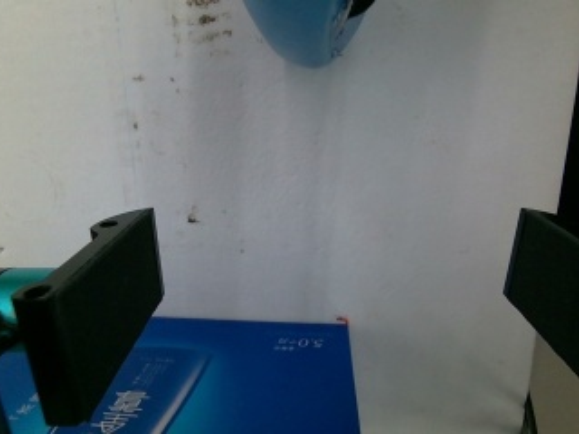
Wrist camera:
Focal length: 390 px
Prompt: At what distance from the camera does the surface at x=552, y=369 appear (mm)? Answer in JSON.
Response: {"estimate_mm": 295}

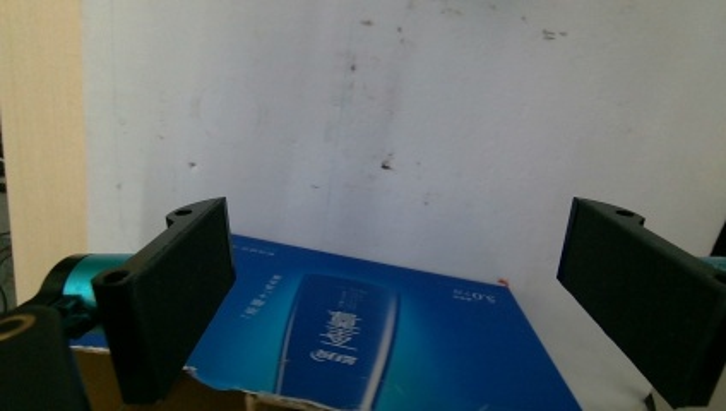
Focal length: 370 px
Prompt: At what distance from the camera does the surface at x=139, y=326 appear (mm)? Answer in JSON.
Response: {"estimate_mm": 65}

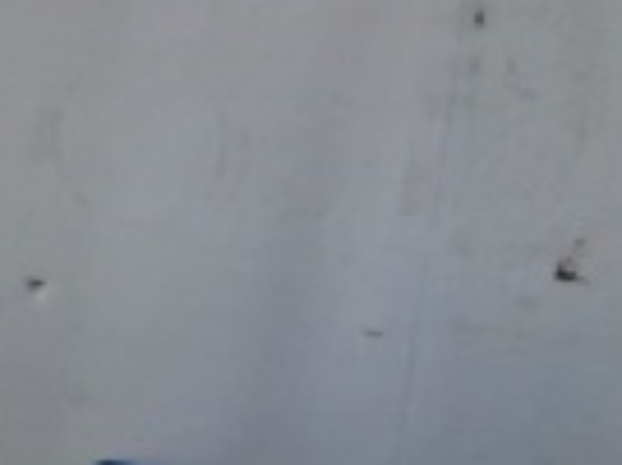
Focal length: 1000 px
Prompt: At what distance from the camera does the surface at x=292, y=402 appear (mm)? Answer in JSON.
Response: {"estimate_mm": 295}

